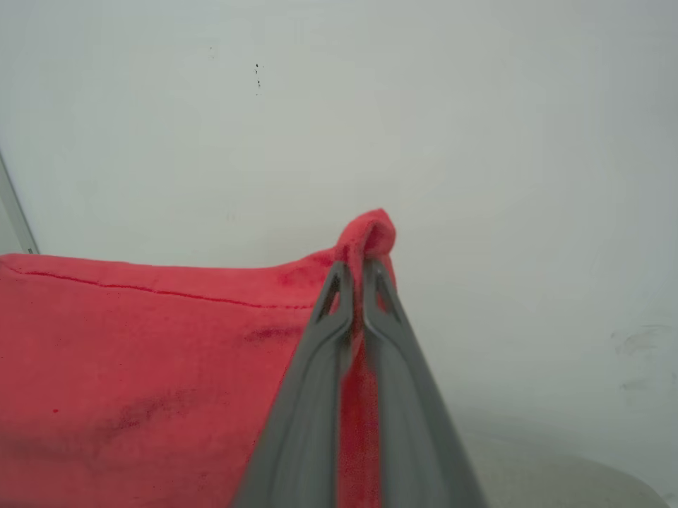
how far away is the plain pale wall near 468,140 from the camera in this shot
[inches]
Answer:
Roughly 19.9 in from the viewpoint.
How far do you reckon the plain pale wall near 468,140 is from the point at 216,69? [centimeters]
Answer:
About 43.8 cm, straight-line.
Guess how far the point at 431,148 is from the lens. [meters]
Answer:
0.528 m from the camera.
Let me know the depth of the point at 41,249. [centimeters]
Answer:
It's roughly 95.5 cm from the lens.
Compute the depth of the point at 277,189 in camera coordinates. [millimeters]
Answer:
The depth is 641 mm.
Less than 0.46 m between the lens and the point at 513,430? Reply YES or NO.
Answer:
NO
